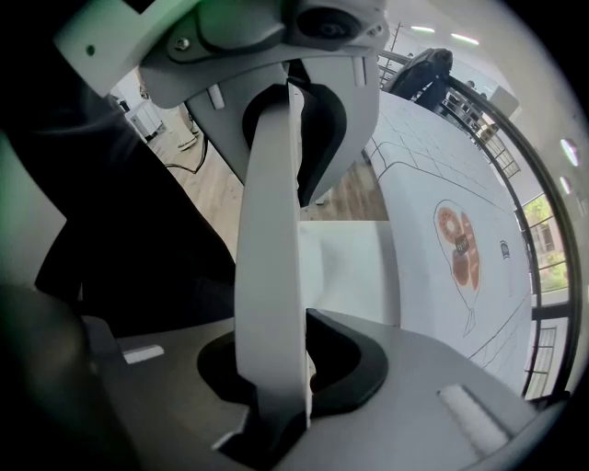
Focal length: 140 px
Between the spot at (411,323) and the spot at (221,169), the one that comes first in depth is the spot at (411,323).
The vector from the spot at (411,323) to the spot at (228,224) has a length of 40.8 in.
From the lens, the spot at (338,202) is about 39.5 in away.
